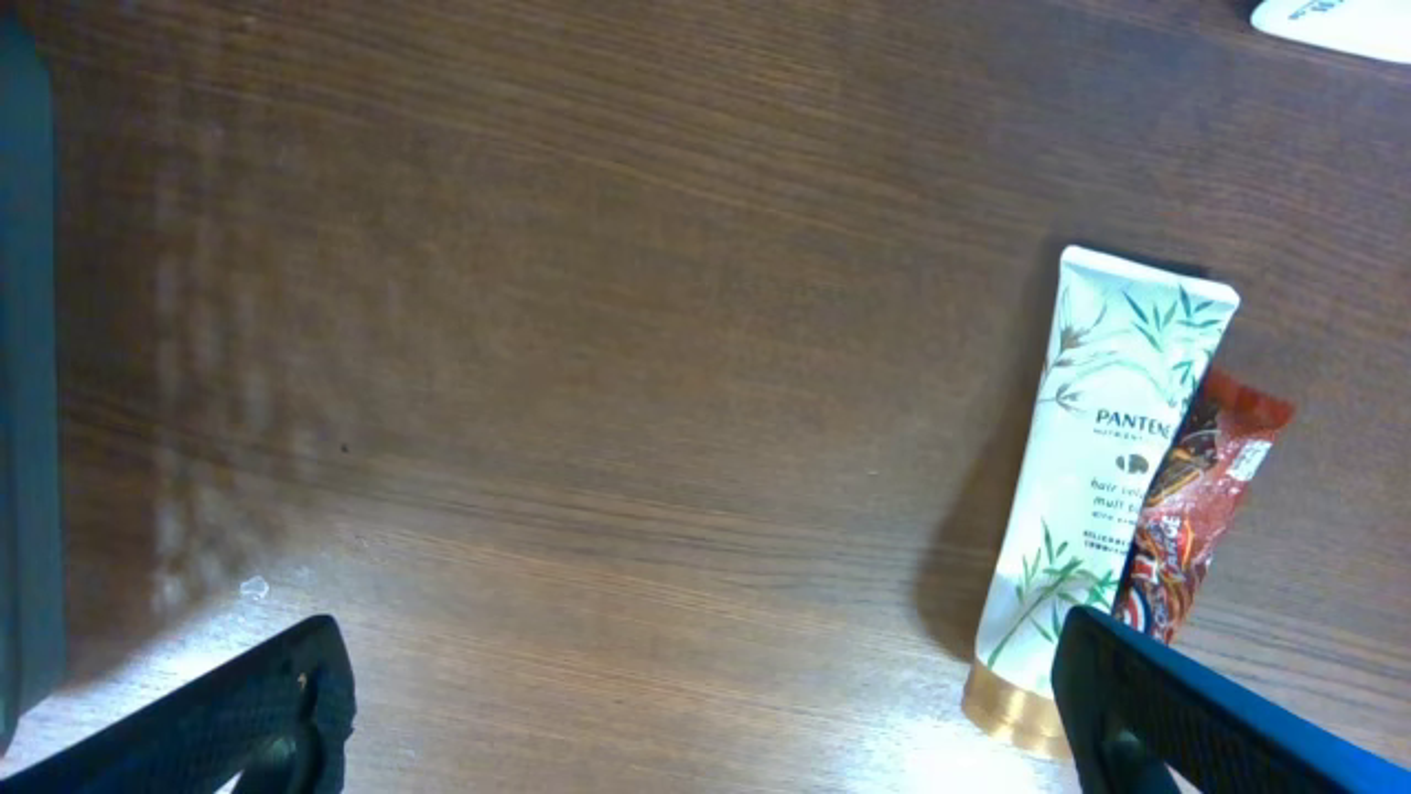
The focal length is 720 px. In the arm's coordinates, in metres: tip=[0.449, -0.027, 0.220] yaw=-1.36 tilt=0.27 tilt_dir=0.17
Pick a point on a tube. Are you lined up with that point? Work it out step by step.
Tube: at (1138, 316)
Going straight down, the gripper lands at: (701, 376)
Gap right in the image: about 0.182 m
Gap up in the image: about 0.030 m
Image right, in the arm's axes = (cos(yaw), sin(yaw)) = (cos(-1.36), sin(-1.36)) = (0.209, -0.978)
Image up, in the arm's axes = (-sin(yaw), cos(yaw)) = (0.978, 0.209)
Move = gap right * image right + gap up * image up = 0.182 * (0.209, -0.978) + 0.030 * (0.978, 0.209) = (0.067, -0.172) m
Goal = tip + move = (0.449, -0.027) + (0.067, -0.172) = (0.516, -0.199) m
Length of the move = sqrt(0.067^2 + (-0.172)^2) = 0.185 m
Lined up (within 0.02 m)? 0.185 >= 0.02, so no
